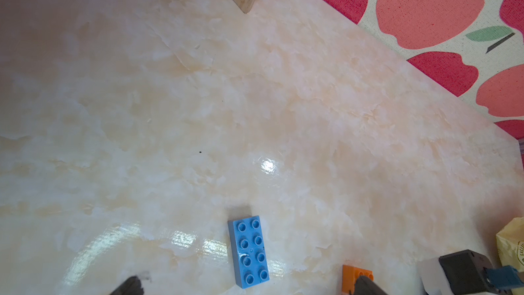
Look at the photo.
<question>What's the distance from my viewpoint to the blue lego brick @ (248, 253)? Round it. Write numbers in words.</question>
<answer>Twenty-three centimetres</answer>
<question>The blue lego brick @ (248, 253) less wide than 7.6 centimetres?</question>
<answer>Yes</answer>
